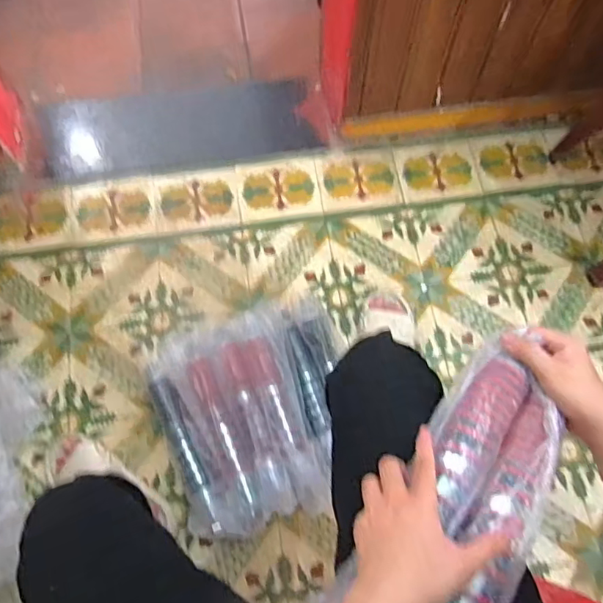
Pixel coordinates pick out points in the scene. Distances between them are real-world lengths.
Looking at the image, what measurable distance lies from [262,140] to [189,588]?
3.596 feet

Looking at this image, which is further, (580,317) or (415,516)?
(580,317)

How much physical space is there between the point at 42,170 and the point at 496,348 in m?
1.17

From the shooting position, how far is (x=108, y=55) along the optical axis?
1.59 metres

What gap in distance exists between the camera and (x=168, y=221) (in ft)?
4.22

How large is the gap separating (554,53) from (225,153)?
2.585ft

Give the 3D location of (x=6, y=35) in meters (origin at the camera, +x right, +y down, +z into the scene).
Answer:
(-0.843, -0.761, 1.548)

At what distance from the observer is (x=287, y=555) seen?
1015 millimetres

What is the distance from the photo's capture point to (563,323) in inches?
46.48

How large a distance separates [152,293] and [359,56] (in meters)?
0.68

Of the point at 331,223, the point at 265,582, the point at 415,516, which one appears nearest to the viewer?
the point at 415,516

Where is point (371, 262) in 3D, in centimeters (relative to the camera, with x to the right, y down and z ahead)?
(16.2, -8.9, 125.5)

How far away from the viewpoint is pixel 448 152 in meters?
1.37

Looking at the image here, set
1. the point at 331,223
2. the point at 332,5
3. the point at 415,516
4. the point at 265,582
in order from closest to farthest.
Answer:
1. the point at 415,516
2. the point at 265,582
3. the point at 332,5
4. the point at 331,223

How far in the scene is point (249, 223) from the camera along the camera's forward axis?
51.16 inches

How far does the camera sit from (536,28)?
1.11 metres

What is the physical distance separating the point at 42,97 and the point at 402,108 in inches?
39.24

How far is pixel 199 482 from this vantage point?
1.03m

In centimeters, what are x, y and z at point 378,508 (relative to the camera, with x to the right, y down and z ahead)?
(6.9, 18.4, 48.2)

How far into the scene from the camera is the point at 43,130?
133.7cm

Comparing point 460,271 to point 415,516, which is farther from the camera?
point 460,271

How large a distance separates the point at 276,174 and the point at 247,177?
0.07 metres
